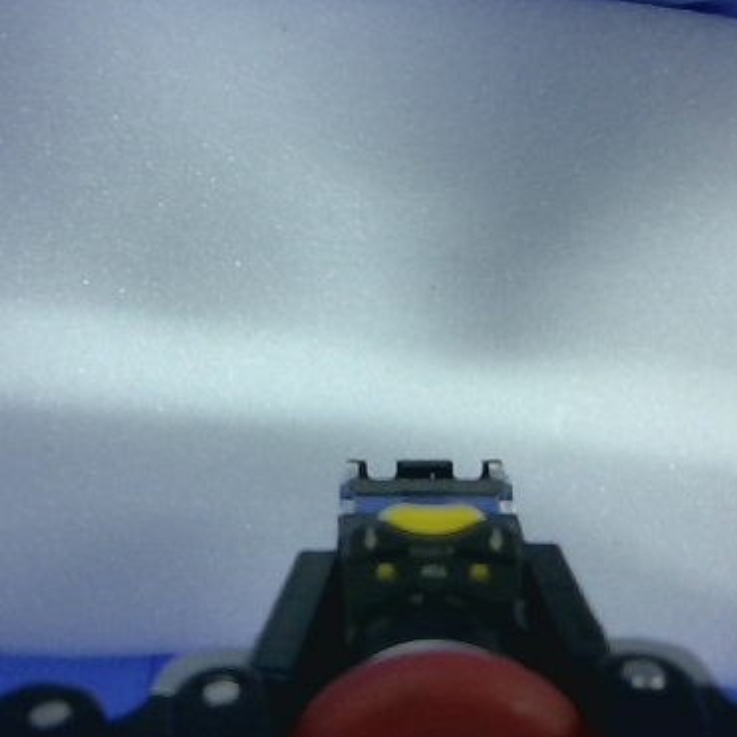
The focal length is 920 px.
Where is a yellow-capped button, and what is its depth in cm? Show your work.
Position in the image: (418, 519)
Endpoints: (382, 519), (483, 519)
Size in the image = 483 - 382 = 101 px
Real size: about 1.6 cm
Depth = focal length * real size / size in the image = 920 * 1.6 / 101 = 14.6 cm
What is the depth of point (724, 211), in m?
0.217
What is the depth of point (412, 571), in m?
0.142
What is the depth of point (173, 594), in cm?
22.8
